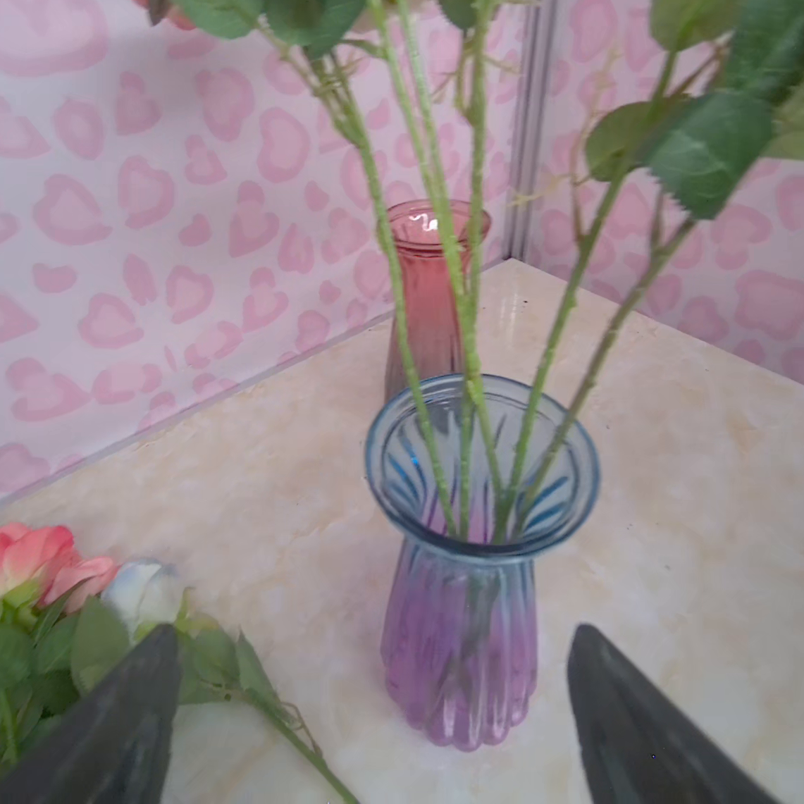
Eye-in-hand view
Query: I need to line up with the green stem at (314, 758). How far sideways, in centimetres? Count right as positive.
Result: -3.4
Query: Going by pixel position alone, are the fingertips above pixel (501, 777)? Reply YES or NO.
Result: YES
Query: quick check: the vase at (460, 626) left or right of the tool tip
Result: right
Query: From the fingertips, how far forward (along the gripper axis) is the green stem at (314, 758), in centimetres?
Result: 11.3
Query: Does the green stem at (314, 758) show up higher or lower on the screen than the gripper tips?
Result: lower
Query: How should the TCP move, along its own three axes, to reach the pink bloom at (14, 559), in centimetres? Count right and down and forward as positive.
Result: (-25.9, 17.8, 19.8)
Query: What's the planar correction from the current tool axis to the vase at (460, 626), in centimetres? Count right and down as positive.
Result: (4.8, 12.5)
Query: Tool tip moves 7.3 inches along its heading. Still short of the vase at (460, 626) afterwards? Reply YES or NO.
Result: NO
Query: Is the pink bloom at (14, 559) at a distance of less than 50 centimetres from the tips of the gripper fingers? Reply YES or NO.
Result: YES
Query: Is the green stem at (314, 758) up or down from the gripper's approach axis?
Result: down
